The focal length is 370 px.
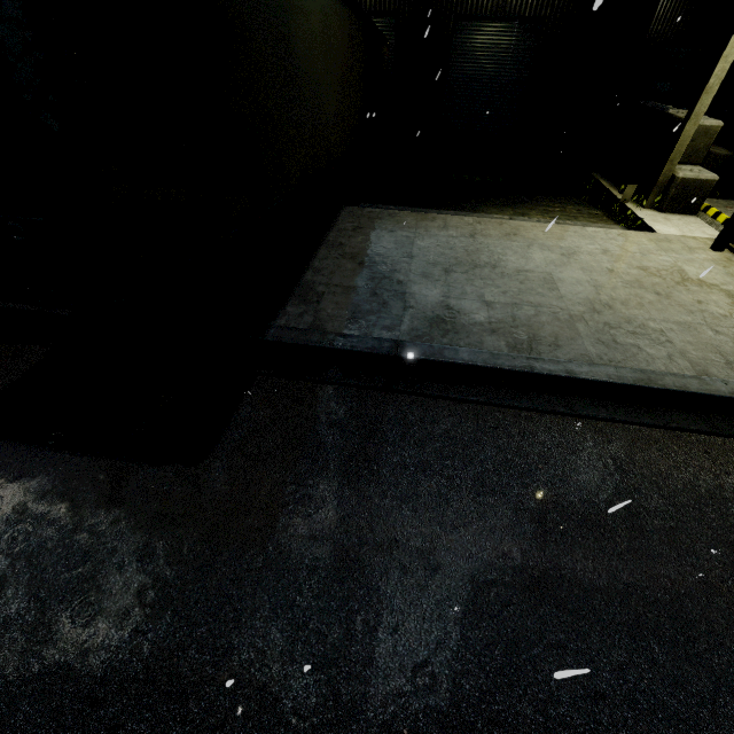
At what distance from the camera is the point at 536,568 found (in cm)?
309

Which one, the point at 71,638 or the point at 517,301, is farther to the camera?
the point at 517,301

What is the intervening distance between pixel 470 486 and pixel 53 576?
3.63 meters

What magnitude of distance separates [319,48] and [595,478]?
23.3ft

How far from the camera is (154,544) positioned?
3.13 meters

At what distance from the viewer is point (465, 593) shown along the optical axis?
2926mm

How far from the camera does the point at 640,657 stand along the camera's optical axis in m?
2.65

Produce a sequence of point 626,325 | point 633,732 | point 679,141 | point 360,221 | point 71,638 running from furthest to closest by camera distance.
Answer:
1. point 679,141
2. point 360,221
3. point 626,325
4. point 71,638
5. point 633,732

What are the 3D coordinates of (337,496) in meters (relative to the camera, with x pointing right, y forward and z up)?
(-0.28, 3.51, -1.23)

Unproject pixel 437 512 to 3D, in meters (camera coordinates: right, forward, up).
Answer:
(0.66, 3.43, -1.35)

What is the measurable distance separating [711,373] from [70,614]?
23.1ft

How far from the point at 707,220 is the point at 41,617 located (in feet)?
46.4

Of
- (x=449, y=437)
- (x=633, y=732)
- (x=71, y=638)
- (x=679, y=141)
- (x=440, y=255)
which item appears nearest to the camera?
(x=633, y=732)

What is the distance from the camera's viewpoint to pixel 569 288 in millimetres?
6137

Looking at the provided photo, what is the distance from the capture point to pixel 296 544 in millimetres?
3168

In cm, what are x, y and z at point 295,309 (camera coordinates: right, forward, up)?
(-106, 541, 85)

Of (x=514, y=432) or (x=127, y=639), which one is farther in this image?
(x=514, y=432)

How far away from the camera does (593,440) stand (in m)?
4.11

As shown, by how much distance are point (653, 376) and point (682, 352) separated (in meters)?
0.89

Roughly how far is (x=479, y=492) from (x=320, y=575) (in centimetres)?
167

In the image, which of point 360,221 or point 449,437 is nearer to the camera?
point 449,437

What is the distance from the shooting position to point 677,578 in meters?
3.06

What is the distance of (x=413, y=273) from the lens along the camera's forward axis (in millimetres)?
6352
